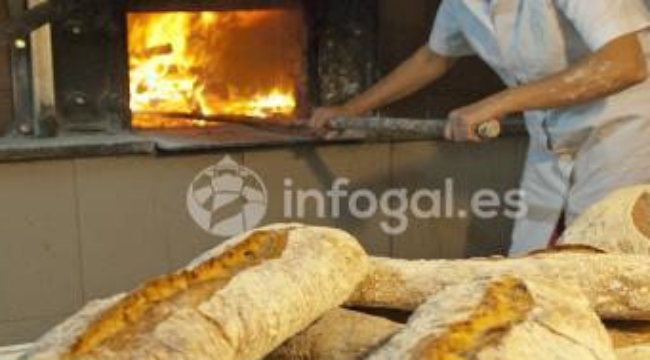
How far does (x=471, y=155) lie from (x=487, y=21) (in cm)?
92

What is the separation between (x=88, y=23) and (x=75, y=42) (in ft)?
0.27

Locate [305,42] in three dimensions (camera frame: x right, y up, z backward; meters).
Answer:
(-0.07, 0.53, -4.11)

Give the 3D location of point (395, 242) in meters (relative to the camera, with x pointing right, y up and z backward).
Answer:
(0.26, -0.23, -3.83)

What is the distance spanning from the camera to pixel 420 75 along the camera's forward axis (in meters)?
3.50

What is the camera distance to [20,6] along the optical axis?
144 inches

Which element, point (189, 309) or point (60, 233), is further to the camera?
point (60, 233)

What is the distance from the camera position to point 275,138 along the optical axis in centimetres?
347

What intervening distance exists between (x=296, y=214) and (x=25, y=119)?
1.01 m

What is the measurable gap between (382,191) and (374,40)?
71 centimetres

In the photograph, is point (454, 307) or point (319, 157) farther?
point (319, 157)

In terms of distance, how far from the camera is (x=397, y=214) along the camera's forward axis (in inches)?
149

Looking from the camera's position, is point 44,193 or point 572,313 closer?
point 572,313

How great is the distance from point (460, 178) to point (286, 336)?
271 centimetres

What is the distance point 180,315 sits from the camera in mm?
1166

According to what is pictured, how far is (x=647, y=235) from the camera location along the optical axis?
155 cm

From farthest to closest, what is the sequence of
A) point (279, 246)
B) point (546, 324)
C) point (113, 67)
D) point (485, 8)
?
point (113, 67), point (485, 8), point (279, 246), point (546, 324)

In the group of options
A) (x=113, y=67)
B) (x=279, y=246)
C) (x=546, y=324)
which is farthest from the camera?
(x=113, y=67)

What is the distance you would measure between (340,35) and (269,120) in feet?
1.77

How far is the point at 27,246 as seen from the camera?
10.8 ft

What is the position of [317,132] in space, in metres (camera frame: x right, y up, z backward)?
(-0.02, 0.16, -3.45)

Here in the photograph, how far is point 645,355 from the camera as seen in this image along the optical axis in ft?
4.16

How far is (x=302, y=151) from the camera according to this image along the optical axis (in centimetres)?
353
